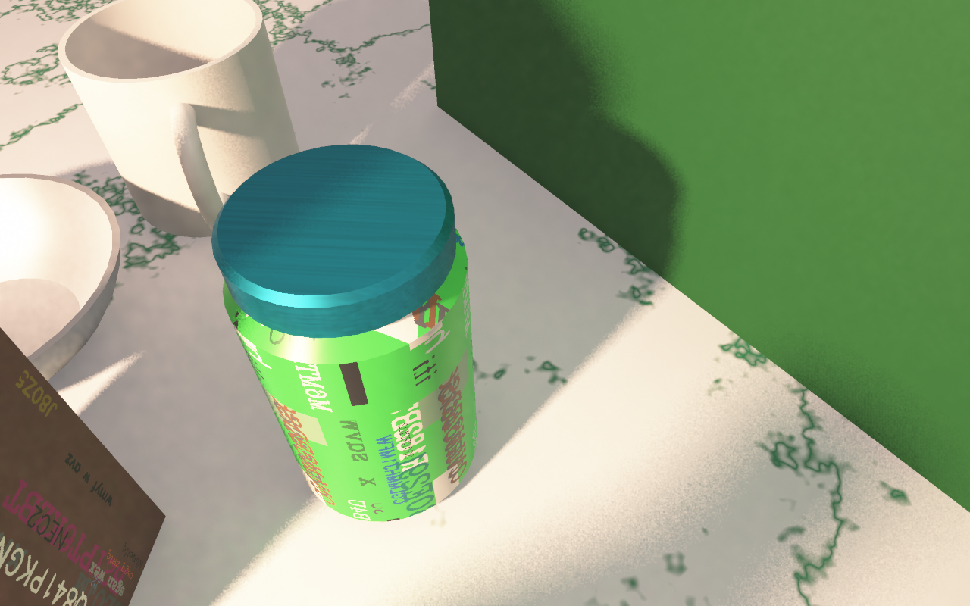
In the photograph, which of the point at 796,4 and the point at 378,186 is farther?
the point at 796,4

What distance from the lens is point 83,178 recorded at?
1.231 feet

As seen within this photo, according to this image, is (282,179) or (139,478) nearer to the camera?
(282,179)

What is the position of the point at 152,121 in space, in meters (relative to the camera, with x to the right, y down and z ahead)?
(-0.142, -0.078, 0.291)

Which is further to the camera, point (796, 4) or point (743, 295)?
point (743, 295)

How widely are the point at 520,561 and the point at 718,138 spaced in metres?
0.167

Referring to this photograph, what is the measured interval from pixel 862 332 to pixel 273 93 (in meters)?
0.272

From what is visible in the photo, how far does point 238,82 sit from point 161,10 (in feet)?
0.267

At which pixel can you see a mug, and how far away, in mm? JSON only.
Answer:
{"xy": [203, 95], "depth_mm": 290}

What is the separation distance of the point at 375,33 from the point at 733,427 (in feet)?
1.188

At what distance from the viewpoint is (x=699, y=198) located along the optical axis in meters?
0.273

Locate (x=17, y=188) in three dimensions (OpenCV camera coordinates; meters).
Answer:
(-0.214, -0.052, 0.312)

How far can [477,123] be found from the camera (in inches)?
15.19

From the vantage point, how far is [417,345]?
173mm

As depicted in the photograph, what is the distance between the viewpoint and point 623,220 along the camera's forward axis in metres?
0.320

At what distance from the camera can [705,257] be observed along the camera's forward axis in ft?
0.940

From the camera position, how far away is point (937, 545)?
23.2cm

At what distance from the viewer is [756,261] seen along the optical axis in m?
0.264
